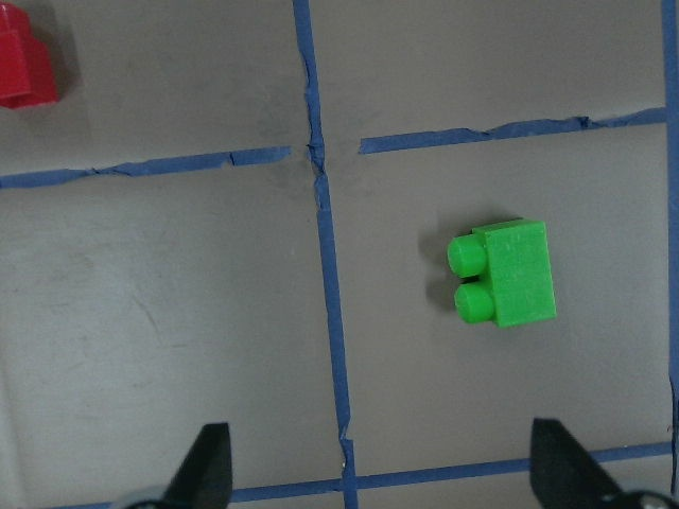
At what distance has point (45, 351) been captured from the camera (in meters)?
0.345

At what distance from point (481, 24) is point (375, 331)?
0.216 meters

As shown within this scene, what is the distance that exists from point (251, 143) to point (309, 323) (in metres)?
0.129

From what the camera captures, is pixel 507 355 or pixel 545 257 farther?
pixel 507 355

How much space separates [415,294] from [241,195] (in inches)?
5.40

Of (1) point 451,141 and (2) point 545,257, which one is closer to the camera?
(2) point 545,257

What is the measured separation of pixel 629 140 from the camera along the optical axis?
1.088 ft

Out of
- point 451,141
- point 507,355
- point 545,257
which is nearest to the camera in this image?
point 545,257

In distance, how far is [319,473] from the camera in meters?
0.363

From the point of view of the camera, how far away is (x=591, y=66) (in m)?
0.324

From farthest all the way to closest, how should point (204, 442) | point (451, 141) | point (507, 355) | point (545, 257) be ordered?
point (507, 355) > point (451, 141) > point (545, 257) > point (204, 442)

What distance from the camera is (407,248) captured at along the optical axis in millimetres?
339

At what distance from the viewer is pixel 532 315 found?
31.2 cm

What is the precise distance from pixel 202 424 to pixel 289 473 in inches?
2.88

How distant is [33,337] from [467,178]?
0.320 metres

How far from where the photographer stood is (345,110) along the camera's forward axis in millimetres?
325

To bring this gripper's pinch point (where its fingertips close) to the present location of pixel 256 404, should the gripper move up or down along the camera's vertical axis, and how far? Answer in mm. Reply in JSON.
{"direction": "down", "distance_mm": 50}

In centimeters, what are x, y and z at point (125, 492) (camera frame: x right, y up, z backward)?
(-15.9, -17.5, -36.2)

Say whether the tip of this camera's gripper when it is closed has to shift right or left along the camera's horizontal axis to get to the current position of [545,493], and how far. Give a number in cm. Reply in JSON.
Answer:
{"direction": "right", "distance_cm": 4.4}

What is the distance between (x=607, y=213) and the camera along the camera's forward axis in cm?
33.8

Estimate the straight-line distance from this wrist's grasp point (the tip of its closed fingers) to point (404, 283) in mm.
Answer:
189

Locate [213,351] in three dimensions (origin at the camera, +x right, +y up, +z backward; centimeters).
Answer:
(-9.0, -6.8, -34.8)

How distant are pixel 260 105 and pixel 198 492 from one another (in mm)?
260

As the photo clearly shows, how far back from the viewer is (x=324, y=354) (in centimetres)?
34.9

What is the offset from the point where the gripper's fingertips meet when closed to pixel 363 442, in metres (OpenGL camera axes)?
(0.004, -0.080, -0.200)

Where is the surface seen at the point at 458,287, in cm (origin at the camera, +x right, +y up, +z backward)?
(7.8, -2.2, -32.8)
